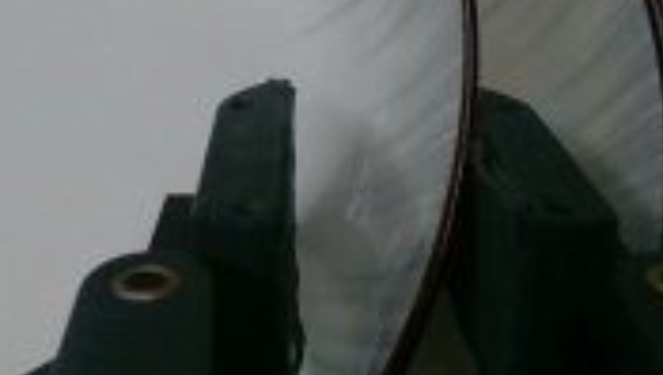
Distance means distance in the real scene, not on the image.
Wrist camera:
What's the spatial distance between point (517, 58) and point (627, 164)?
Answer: 2.0 centimetres
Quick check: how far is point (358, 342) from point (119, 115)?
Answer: 6.8 centimetres
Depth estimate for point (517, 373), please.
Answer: 7.6 centimetres
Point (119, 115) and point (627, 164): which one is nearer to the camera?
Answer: Point (627, 164)
